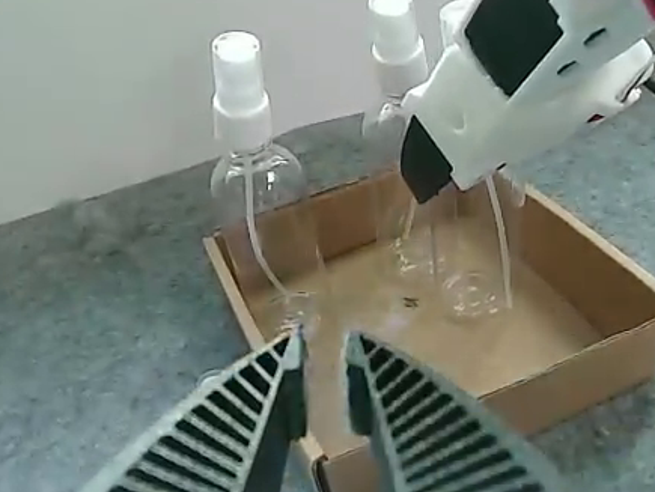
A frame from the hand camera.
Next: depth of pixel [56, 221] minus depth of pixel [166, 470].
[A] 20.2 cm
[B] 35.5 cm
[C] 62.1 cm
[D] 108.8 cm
B

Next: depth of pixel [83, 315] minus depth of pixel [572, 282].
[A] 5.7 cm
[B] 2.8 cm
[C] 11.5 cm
A

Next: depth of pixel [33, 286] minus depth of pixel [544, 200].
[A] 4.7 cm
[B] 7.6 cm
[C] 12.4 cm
B

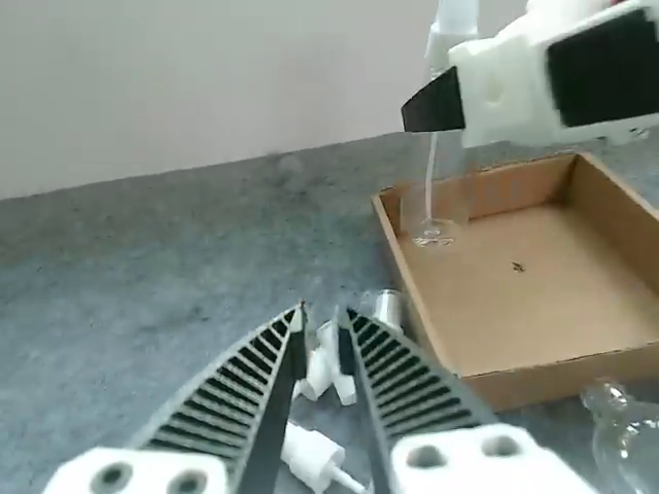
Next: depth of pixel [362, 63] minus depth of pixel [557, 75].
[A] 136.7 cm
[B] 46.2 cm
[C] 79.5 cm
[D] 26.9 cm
D

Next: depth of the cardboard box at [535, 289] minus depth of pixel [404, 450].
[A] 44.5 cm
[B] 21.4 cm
B

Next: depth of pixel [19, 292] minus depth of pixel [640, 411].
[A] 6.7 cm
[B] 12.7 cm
B

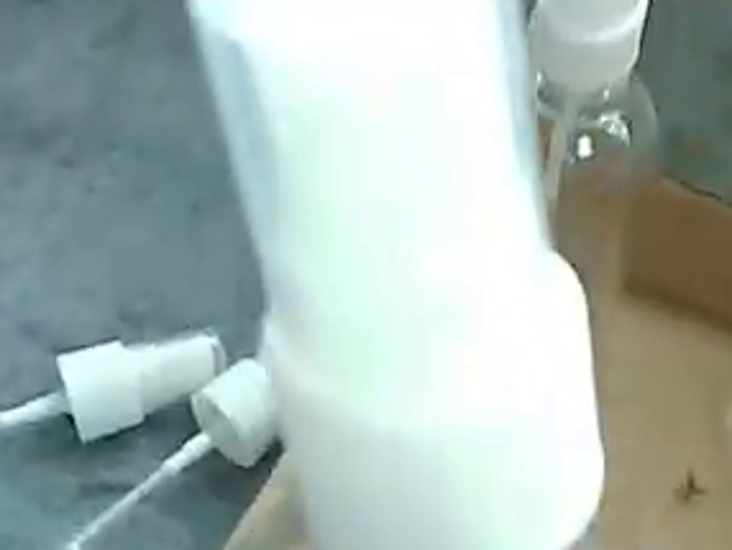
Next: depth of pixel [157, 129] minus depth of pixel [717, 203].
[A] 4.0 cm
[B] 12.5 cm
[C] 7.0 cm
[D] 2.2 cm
C

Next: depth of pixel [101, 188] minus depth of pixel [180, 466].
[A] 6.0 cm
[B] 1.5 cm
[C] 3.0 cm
A

